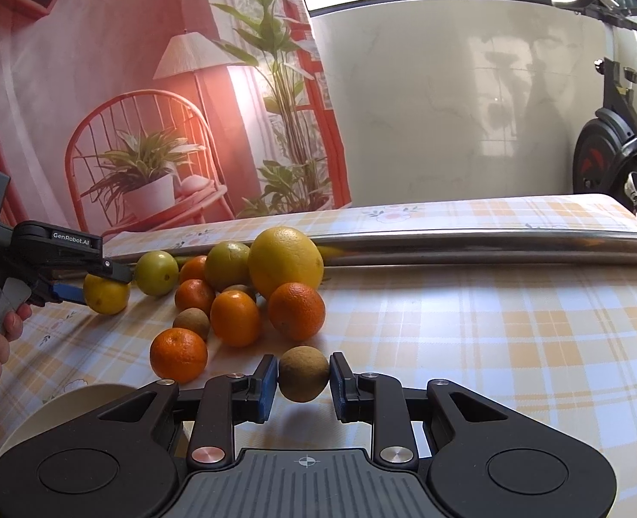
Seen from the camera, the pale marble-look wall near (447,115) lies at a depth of 110.3 centimetres.
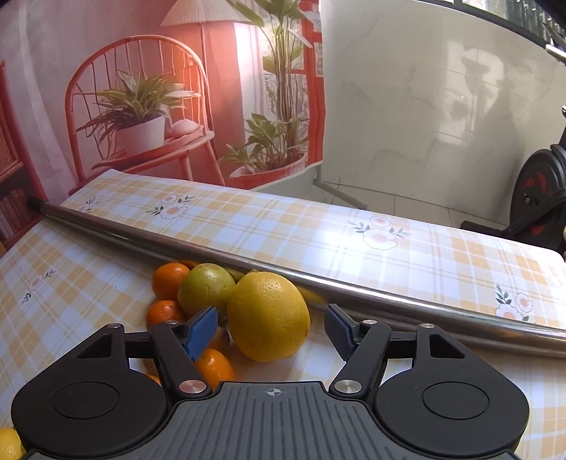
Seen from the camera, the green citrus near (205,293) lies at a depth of 18.5 centimetres.
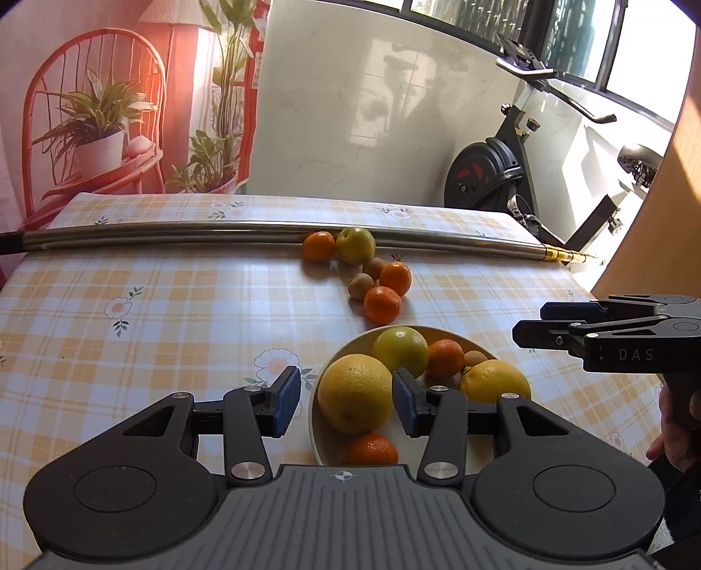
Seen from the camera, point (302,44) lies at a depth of 103.1 centimetres.
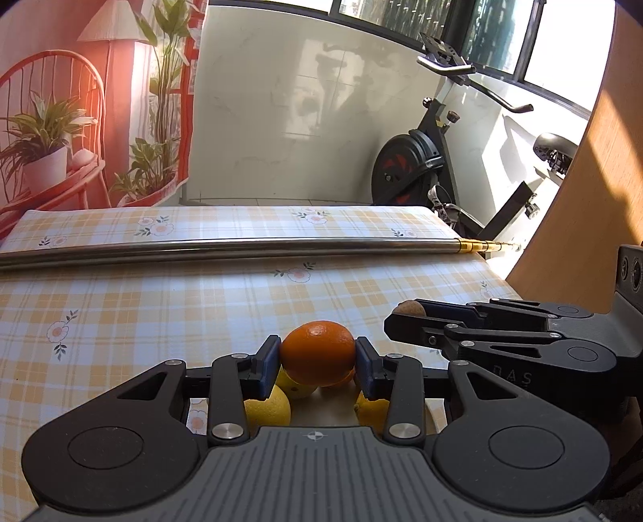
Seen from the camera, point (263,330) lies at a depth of 32.2 centimetres.
